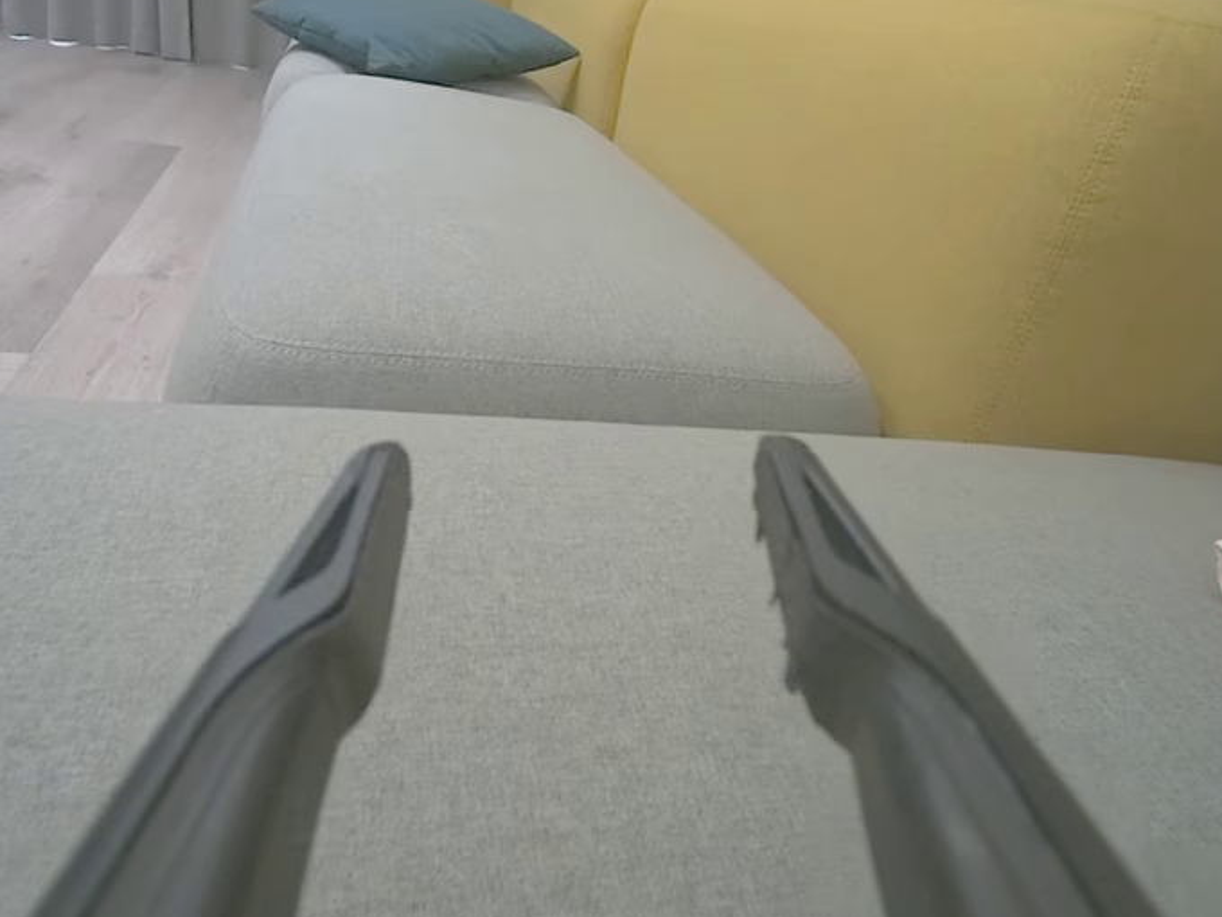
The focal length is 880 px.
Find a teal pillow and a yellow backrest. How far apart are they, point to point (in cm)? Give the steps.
Teal pillow: pixel (426, 35), depth ≈ 161.7 cm
Yellow backrest: pixel (1034, 160), depth ≈ 66.2 cm
Difference in the image plane ≈ 78.8 cm
Depth difference = 161.7 - 66.2 = 95.5 cm
Total distance = √(difference in the image plane² + depth difference²) = √(78.8² + 95.5²) = 123.8 cm
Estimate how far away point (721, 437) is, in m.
0.516
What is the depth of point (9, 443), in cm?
38.3
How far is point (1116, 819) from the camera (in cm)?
28.2
